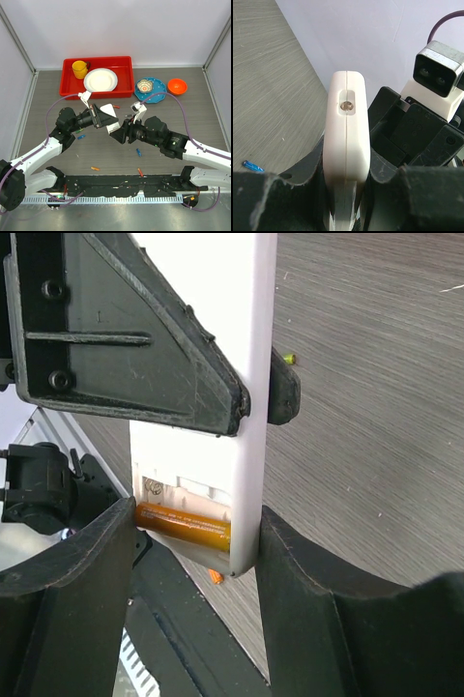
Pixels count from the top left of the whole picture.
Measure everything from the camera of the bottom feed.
fingers to the remote located at (254, 320) forward along the tool axis	0.8 centimetres
the remote located at (254, 320) horizontal side vs hand	right
fingertips → the battery located at (180, 520)	2.6 centimetres
